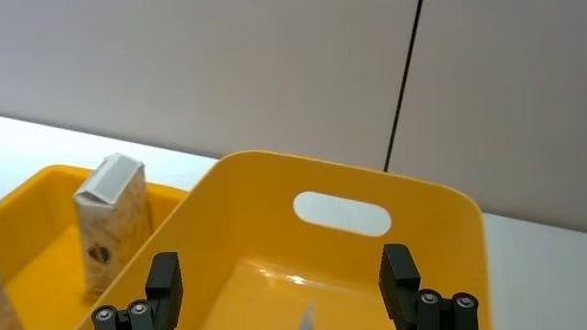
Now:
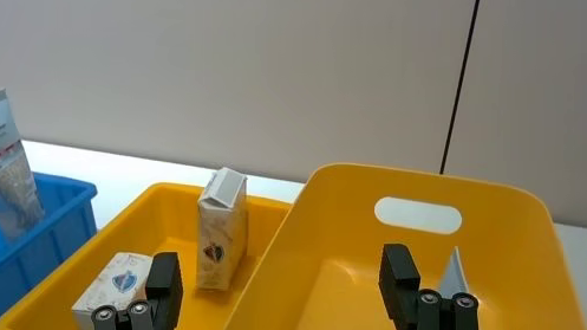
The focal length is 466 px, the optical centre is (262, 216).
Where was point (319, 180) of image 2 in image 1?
[226, 169]
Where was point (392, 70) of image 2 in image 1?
[329, 37]
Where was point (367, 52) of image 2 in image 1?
[300, 15]
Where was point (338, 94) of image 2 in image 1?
[269, 63]
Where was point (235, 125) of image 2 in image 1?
[159, 96]
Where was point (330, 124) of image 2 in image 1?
[262, 98]
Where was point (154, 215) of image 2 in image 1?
[47, 202]
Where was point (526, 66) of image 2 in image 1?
[481, 38]
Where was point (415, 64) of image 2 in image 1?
[354, 31]
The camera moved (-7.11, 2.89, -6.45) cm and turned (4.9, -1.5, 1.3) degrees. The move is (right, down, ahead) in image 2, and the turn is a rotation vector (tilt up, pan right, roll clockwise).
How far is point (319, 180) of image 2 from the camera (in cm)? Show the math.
Match in image 1: (226, 169)
Lens distortion: small
With the camera's turn undone = (226, 169) rotated by (-4.9, 1.5, -1.3) degrees = (238, 210)
Disparity in x = 238 - 319 = -81 px
Pixels from centre = 238 - 262 = -24 px
Depth = (focal length * move right - pixels from centre * move ahead) / disparity = (466 * (-7.11) - (-24) * (-6.45)) / (-81) = (-3313.26 - 154.8) / (-81) = -3468.06 / (-81) = 42.8 cm
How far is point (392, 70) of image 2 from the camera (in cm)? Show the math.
Match in image 1: (329, 37)
Lens distortion: small
With the camera's turn undone = (329, 37) rotated by (-4.9, 1.5, -1.3) degrees = (336, 79)
Disparity in x = 336 - 392 = -56 px
Pixels from centre = 336 - 262 = 74 px
Depth = (focal length * move right - pixels from centre * move ahead) / disparity = (466 * (-7.11) - 74 * (-6.45)) / (-56) = (-3313.26 - (-477.3)) / (-56) = -2835.96 / (-56) = 50.6 cm
